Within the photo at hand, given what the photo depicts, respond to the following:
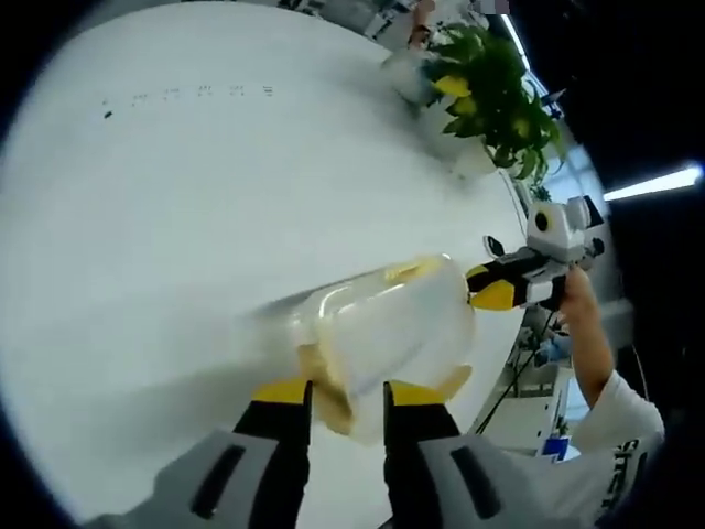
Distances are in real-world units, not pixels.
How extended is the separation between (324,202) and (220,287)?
0.14m

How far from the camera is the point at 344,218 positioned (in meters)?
0.25

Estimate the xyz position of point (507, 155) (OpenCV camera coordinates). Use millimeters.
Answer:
(336, -248, 363)

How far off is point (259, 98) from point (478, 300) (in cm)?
34.8

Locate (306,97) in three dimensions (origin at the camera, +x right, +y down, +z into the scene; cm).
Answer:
(-6.2, -25.4, 26.4)

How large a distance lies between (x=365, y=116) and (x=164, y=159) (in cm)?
31.7

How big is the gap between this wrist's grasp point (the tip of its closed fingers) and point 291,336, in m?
0.07

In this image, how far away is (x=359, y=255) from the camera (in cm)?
24.8

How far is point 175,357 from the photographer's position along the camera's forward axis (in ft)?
0.41

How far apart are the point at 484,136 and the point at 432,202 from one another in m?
0.20

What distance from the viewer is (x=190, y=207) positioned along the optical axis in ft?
0.51

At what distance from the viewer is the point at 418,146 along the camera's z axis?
0.41 m

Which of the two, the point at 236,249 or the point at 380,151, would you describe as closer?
the point at 236,249

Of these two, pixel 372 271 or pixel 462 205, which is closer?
pixel 372 271

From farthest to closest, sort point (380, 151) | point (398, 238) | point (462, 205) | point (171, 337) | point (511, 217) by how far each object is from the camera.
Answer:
point (511, 217), point (462, 205), point (380, 151), point (398, 238), point (171, 337)

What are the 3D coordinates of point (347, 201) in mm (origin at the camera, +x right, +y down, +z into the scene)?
(-2, -81, 257)

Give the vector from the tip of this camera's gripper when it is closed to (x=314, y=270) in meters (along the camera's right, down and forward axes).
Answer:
(-0.030, -0.052, 0.087)

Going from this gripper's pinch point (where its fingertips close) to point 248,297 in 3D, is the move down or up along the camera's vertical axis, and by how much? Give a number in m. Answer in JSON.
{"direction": "up", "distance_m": 0.031}

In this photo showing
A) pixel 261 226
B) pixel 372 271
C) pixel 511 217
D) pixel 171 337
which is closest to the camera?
pixel 171 337

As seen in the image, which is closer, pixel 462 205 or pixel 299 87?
pixel 299 87

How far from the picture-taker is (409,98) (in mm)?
462

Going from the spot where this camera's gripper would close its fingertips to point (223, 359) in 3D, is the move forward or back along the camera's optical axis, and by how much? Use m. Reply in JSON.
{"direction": "forward", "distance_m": 0.022}

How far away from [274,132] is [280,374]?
0.25 metres

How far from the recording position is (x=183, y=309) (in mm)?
138

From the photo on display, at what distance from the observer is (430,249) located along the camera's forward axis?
0.34 m

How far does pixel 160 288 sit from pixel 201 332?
46 mm

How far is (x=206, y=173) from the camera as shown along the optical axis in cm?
16.7
